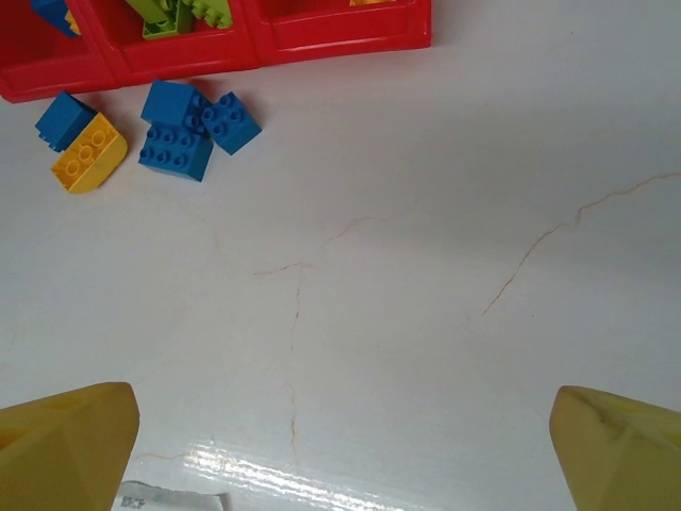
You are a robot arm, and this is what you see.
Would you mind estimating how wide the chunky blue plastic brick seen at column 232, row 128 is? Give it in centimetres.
Close to 3.2 cm.
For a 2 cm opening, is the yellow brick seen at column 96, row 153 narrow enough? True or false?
false
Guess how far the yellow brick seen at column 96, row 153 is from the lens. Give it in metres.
Looks like 0.330 m.
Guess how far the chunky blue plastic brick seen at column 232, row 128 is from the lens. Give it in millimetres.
305 mm or so.
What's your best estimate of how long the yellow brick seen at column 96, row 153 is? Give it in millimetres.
Looks like 63 mm.
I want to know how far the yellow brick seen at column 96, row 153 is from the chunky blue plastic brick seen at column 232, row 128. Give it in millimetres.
The distance is about 118 mm.
